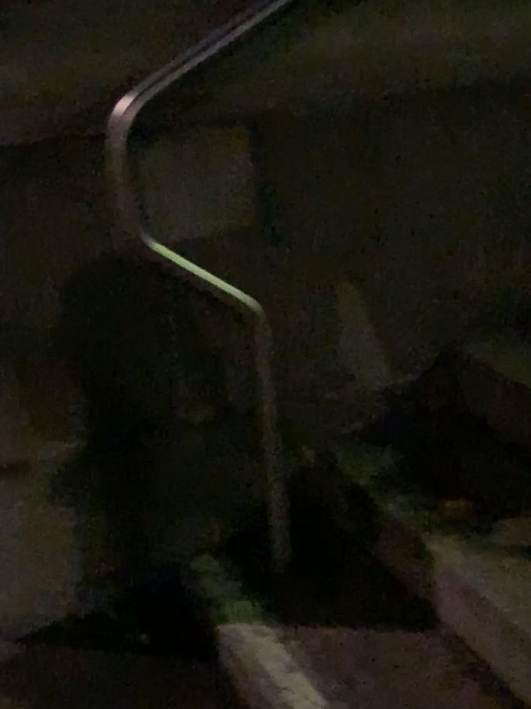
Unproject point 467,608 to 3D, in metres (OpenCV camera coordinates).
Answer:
(0.32, 0.41, 1.92)

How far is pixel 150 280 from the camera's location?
7.15 ft

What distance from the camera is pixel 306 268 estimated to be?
7.57 feet

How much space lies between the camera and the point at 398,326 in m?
2.44

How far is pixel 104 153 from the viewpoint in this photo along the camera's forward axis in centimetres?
205

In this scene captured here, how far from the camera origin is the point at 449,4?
234cm

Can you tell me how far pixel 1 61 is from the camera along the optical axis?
2.06 m

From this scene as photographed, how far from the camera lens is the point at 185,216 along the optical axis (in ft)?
7.15

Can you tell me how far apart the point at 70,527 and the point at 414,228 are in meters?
0.87

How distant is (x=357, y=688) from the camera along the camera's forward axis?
193 cm

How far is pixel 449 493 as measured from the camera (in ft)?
7.30

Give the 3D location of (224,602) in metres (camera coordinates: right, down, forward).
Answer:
(-0.07, 0.45, 2.22)

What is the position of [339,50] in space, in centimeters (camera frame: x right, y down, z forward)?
(14, -55, 226)
